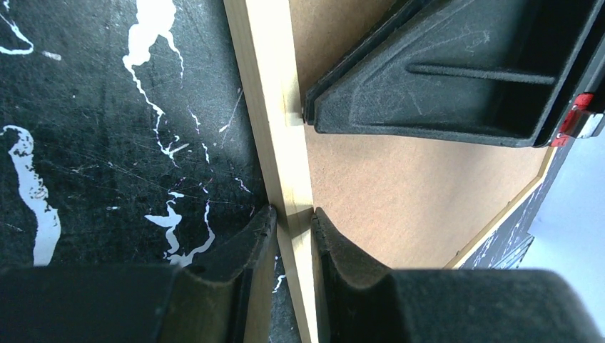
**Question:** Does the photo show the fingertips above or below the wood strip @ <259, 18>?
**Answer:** below

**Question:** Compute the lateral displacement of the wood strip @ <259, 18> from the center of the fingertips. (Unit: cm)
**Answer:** 0.9 centimeters left

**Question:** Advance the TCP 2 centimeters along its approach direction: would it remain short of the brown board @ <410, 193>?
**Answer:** yes

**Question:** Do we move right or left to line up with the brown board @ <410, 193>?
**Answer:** right

